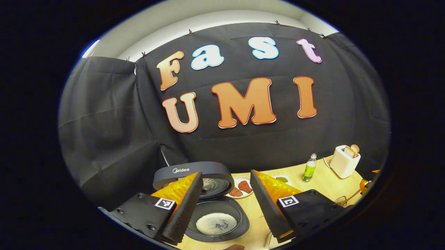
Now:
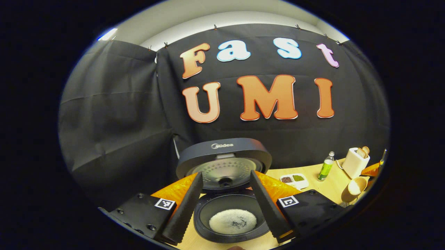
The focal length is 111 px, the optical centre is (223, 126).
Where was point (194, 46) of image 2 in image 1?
[169, 55]
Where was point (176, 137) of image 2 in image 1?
[163, 147]
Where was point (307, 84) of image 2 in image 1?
[285, 84]
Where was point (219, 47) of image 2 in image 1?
[193, 54]
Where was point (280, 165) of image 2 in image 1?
[264, 167]
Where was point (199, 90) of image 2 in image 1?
[177, 101]
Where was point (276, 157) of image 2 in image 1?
[258, 160]
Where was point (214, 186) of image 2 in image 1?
hidden
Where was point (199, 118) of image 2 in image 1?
[180, 128]
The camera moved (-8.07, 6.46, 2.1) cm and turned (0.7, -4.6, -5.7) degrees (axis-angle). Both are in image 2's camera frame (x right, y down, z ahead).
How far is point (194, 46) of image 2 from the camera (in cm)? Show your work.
Same point in image 1: (169, 55)
Lens distortion: too large to triangulate
Depth by eye: about 70.1 cm
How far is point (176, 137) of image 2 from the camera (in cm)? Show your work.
Same point in image 1: (163, 147)
Lens distortion: too large to triangulate
Depth by eye: about 97.8 cm
